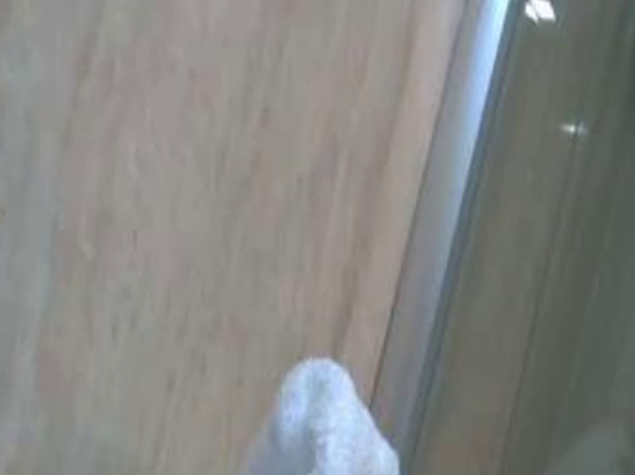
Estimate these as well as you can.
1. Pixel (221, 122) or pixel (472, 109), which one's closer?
Pixel (221, 122).
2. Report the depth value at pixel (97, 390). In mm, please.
308 mm.
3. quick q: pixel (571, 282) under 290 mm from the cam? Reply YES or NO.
NO.
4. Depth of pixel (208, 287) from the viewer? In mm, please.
360 mm.
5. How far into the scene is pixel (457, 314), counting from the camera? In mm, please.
545 mm.
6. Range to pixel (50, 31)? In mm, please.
264 mm.
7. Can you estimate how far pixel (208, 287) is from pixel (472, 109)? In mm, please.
295 mm.
